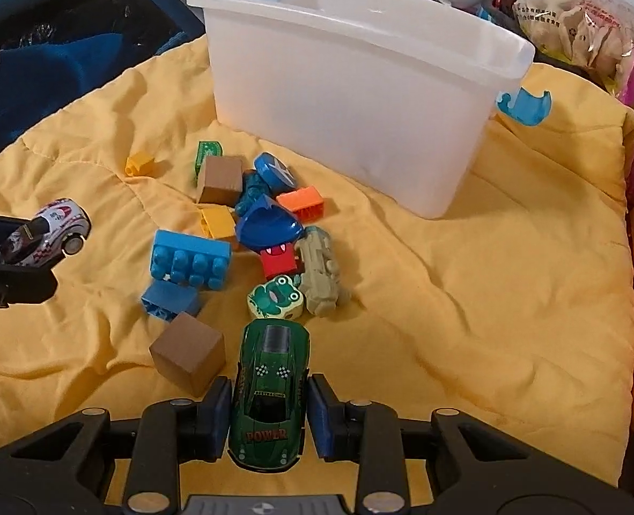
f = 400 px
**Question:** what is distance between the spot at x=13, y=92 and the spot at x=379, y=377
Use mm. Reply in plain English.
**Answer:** The distance from the spot at x=13, y=92 to the spot at x=379, y=377 is 751 millimeters.

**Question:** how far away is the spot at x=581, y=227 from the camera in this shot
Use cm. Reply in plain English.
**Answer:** The estimated depth of the spot at x=581, y=227 from the camera is 32.9 centimeters.

